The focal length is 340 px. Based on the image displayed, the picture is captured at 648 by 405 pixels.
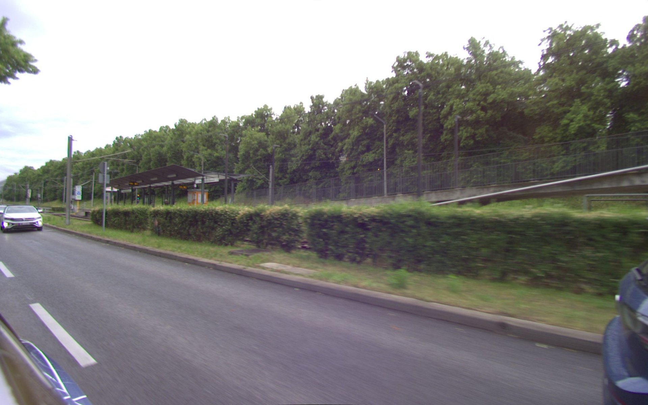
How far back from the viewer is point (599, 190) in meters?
11.7

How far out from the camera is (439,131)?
43202mm

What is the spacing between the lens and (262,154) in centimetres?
5583

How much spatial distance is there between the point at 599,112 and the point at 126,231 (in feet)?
116

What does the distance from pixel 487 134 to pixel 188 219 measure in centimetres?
3131

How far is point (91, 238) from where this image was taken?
1465cm

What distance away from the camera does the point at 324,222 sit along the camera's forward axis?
863 centimetres

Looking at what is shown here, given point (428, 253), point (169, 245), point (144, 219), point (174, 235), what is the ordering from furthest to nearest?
point (144, 219) → point (174, 235) → point (169, 245) → point (428, 253)

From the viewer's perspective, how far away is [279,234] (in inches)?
383

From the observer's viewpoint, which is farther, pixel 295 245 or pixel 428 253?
pixel 295 245

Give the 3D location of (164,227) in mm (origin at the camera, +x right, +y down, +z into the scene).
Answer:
(-6828, 1127, 14898)

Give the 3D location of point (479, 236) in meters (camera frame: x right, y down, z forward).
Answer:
(2.85, 0.60, 5.98)

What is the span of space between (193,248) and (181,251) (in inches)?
17.1

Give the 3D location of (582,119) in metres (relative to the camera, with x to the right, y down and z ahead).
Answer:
(21.06, -6.34, 26.96)

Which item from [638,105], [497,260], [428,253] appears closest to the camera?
[497,260]

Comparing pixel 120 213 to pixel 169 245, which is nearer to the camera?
pixel 169 245

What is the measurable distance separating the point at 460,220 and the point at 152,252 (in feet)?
28.7

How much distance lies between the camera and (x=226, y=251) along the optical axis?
9.67m

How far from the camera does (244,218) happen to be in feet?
35.6

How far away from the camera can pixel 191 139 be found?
2745 inches

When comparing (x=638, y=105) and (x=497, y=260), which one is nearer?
(x=497, y=260)

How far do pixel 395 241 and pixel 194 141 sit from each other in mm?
71351

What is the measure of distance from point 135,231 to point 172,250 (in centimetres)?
873
